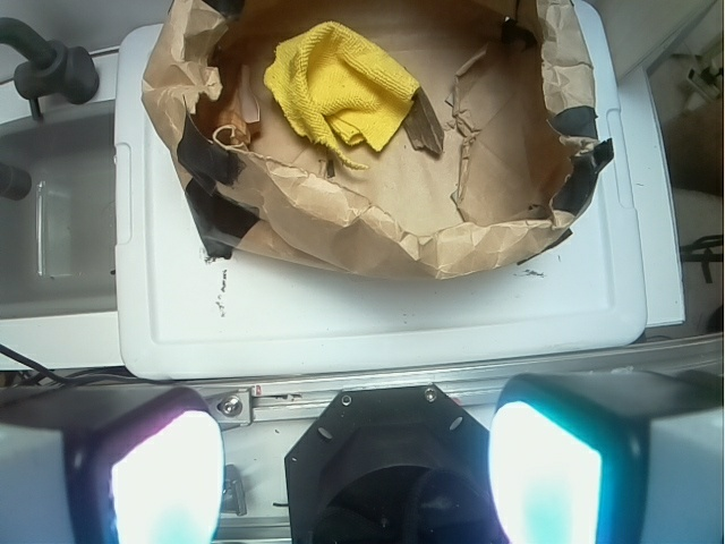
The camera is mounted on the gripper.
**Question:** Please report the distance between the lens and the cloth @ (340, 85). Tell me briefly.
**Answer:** The range from the camera to the cloth @ (340, 85) is 26.4 cm.

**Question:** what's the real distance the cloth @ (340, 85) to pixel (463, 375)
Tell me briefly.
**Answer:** Between the cloth @ (340, 85) and pixel (463, 375), the distance is 23.1 cm.

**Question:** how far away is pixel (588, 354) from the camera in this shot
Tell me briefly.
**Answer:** Pixel (588, 354) lies at roughly 28.1 cm from the camera.

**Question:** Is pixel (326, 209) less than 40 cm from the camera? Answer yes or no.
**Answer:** yes

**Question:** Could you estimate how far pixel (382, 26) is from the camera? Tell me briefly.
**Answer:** The z-distance from the camera to pixel (382, 26) is 28.2 cm.

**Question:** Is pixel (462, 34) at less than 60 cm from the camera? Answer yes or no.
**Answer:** yes

